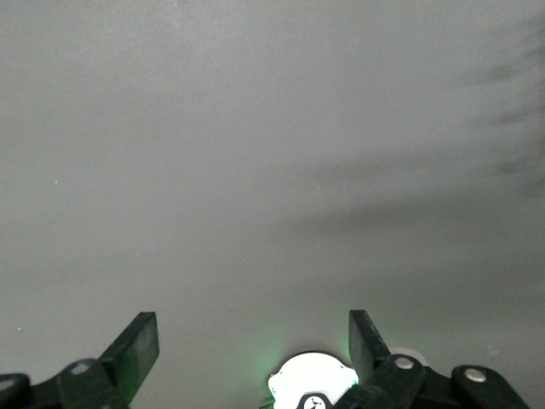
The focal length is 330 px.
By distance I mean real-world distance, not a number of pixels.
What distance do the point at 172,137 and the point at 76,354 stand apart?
504mm

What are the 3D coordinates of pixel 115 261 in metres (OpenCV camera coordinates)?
(-0.289, 0.096, 0.595)

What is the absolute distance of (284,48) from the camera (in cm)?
47.0

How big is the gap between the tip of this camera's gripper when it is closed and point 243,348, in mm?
541

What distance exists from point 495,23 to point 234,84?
373 millimetres

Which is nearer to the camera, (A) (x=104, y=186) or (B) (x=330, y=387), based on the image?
(A) (x=104, y=186)

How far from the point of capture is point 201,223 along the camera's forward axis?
22.29 inches

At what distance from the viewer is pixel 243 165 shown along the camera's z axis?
53.0 centimetres

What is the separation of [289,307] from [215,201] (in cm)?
24.5

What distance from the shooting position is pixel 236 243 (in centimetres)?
57.8

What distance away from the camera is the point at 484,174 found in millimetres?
525

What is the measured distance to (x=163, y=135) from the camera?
1.695 feet

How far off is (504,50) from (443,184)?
204mm

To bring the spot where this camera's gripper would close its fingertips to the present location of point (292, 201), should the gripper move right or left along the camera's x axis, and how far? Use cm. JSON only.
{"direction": "right", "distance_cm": 3.9}

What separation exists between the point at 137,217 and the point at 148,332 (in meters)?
0.463

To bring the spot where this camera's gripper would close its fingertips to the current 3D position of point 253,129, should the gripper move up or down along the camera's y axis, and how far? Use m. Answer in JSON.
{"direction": "up", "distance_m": 0.184}

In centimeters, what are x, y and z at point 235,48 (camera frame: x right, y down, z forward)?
(-5.7, -22.9, 47.2)

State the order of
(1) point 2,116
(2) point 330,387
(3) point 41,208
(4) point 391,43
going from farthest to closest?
(2) point 330,387 > (3) point 41,208 > (1) point 2,116 > (4) point 391,43

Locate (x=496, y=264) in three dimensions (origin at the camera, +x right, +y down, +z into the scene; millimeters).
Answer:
(391, 100, 579)

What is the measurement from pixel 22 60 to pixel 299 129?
42.2 cm

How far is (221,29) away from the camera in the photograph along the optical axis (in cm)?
46.4

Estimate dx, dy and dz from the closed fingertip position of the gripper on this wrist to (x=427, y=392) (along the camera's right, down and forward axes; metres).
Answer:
(0.056, -0.007, -0.065)

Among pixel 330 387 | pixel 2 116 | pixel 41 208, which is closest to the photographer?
pixel 2 116

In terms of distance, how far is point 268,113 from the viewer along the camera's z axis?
50.2cm

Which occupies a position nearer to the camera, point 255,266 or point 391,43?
point 391,43

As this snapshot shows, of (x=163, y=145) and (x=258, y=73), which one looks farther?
(x=163, y=145)

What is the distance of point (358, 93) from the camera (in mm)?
489
